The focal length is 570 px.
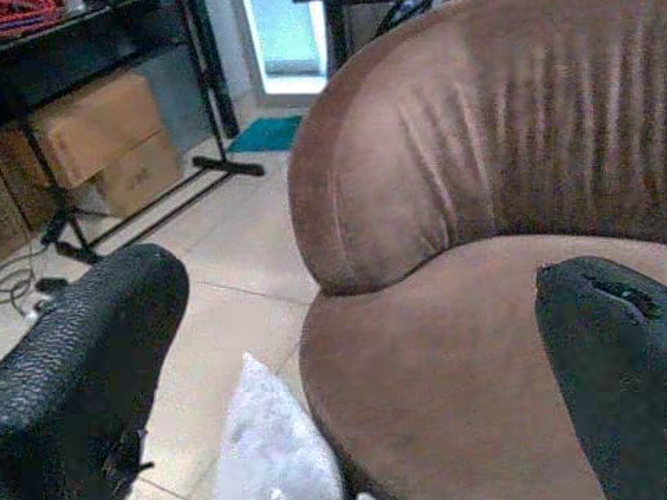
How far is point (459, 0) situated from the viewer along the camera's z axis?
894 mm

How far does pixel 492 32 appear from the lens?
2.789 feet

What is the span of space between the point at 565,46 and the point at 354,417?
23.72 inches

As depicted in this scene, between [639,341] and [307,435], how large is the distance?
65.8 cm

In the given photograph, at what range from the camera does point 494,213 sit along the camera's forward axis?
91.4cm

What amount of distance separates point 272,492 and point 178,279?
2.009 feet

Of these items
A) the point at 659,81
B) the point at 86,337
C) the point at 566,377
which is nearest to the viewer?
the point at 86,337

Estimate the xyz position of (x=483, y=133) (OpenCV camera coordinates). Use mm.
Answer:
(228, -178, 864)

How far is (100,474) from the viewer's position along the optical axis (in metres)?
0.07

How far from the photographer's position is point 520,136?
85.6 centimetres

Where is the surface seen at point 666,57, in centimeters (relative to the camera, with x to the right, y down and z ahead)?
(45.1, -26.2, 77.0)

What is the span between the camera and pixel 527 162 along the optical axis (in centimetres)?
86.5

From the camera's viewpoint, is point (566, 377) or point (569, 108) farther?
point (569, 108)

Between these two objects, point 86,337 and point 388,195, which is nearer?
point 86,337

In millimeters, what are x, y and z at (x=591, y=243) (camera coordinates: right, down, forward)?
(389, -11, 863)

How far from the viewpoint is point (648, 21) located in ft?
2.56

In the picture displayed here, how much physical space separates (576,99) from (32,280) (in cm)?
167.3

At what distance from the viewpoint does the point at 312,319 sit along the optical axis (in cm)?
85.9

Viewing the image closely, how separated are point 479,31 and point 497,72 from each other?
2.80 inches

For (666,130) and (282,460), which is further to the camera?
(666,130)

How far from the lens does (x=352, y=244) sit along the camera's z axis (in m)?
0.81

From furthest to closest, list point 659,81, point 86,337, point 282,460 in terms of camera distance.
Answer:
point 659,81, point 282,460, point 86,337

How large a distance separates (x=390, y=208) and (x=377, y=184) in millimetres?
42
